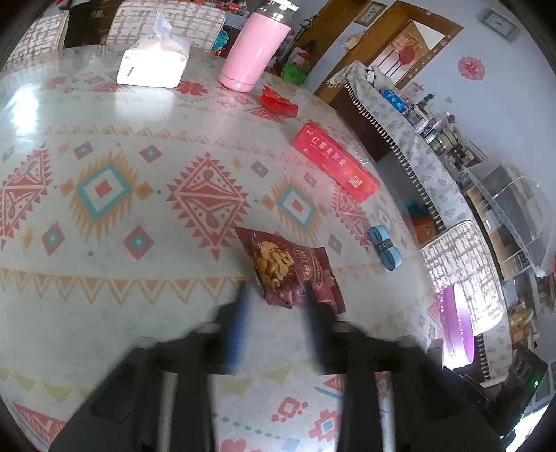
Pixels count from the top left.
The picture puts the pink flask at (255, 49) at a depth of 0.24 metres.
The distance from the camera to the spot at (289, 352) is 0.14 metres.
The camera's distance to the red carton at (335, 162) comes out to 0.27 metres.
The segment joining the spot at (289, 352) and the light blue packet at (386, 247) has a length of 0.19 metres.
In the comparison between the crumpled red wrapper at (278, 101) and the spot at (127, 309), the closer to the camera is the spot at (127, 309).
